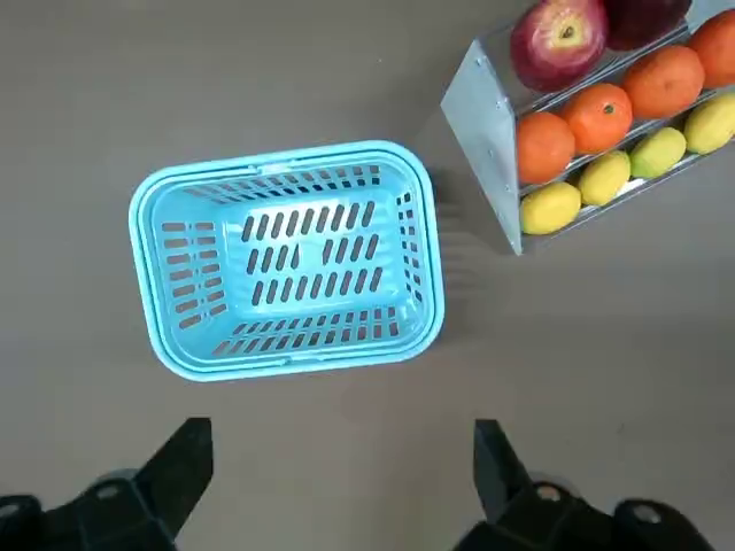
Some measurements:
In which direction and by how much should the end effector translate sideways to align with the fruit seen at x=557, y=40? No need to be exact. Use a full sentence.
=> The left-right offset of the fruit seen at x=557, y=40 with respect to the end effector is 16 centimetres right.
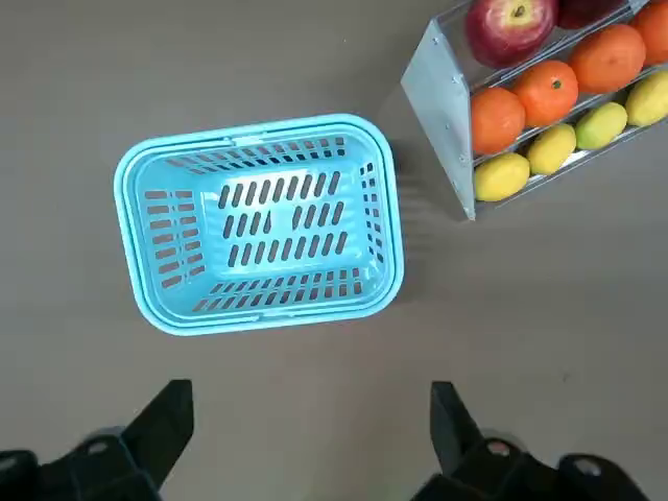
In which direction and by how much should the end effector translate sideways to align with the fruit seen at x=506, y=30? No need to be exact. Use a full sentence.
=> The left-right offset of the fruit seen at x=506, y=30 with respect to the end effector is 16 centimetres right.
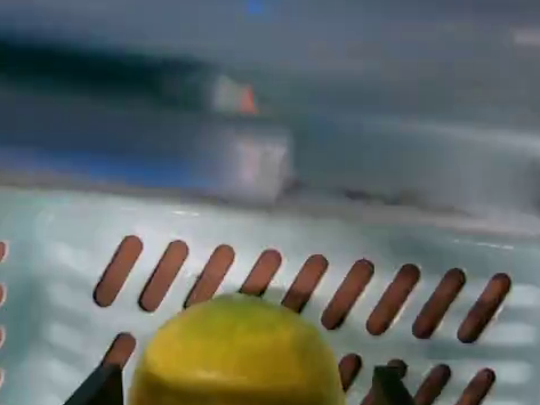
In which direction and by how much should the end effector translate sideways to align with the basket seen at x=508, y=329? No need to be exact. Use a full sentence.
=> The left-right offset of the basket seen at x=508, y=329 with respect to the end effector is 12 centimetres right.
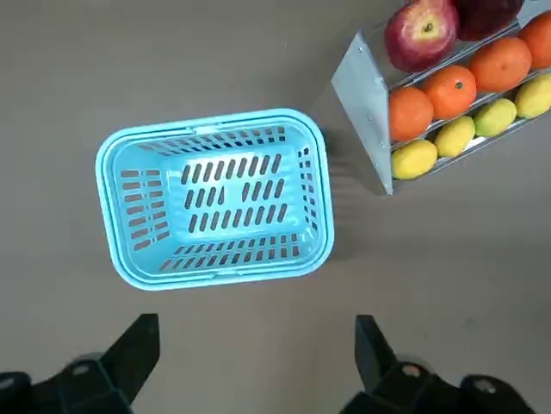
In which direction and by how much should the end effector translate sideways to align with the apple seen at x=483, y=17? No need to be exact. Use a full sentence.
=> The left-right offset of the apple seen at x=483, y=17 with respect to the end effector is 23 centimetres right.
